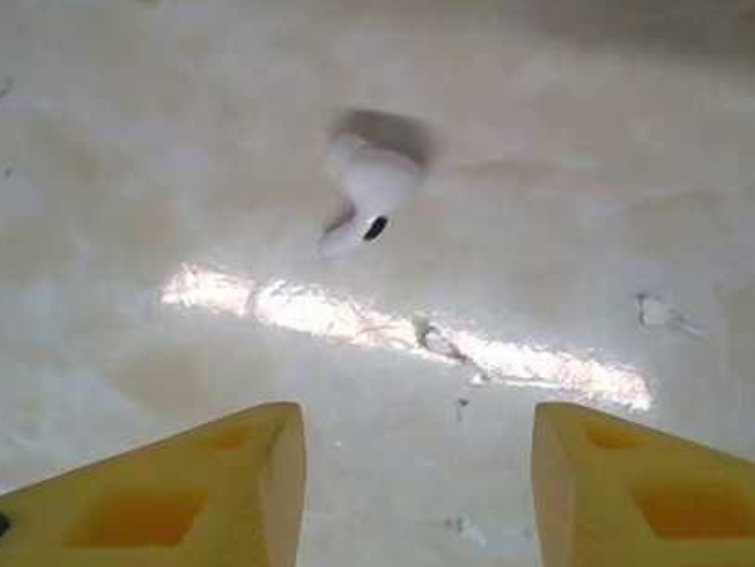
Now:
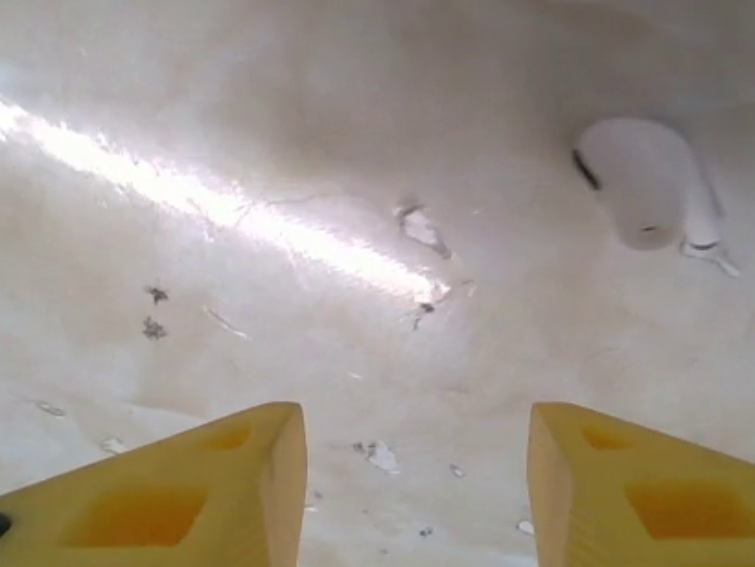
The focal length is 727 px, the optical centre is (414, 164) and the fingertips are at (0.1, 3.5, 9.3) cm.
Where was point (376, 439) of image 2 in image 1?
[460, 515]
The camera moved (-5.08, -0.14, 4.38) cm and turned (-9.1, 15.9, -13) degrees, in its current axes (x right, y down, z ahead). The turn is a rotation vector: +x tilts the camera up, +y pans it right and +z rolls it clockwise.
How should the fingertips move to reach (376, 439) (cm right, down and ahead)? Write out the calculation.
Match in image 1: (460, 515)
Lens distortion: small
With the camera's turn undone = (460, 515) rotated by (9.1, -15.9, 13) degrees = (194, 370)
Shift in x = 194 - 376 = -182 px
Pixels from centre = 194 - 414 = -220 px
Depth = (focal length * move right - pixels from centre * move ahead) / shift = (727 * (-5.08) - (-220) * 4.38) / (-182) = (-3693.16 - (-963.6)) / (-182) = -2729.56 / (-182) = 15.0 cm
Right of the camera = (x - centre x) * depth / focal length = (376 - 414) * 15.0 / 727 = -0.8 cm
Down from the camera = (y - centre y) * depth / focal length = (439 - 164) * 15.0 / 727 = 5.7 cm
From the fingertips = (right, down, depth) - fingertips = (-0.8, 5.7, 15.0) - (0.1, 3.5, 9.3) = (-0.9, 2.2, 5.7) cm
Between the fingers? no
